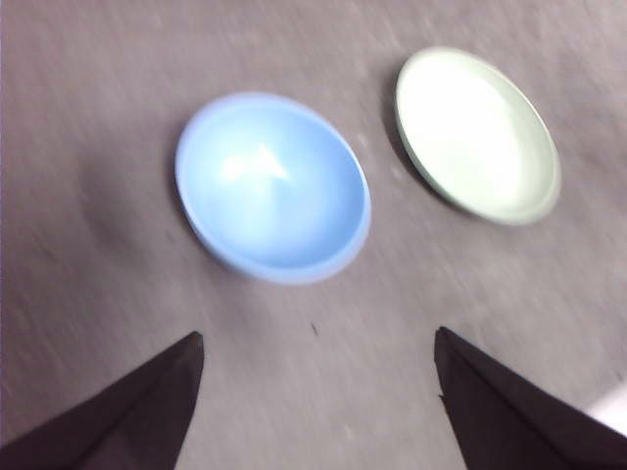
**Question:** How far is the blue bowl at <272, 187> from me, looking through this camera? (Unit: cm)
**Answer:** 36.4 cm.

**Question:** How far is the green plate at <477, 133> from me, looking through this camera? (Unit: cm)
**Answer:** 49.9 cm.

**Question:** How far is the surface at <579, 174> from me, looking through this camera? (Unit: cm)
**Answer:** 55.2 cm.

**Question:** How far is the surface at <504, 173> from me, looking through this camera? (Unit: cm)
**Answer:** 48.8 cm.

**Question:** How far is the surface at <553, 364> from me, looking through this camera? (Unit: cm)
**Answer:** 41.7 cm.

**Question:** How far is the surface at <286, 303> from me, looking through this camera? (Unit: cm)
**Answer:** 34.0 cm.

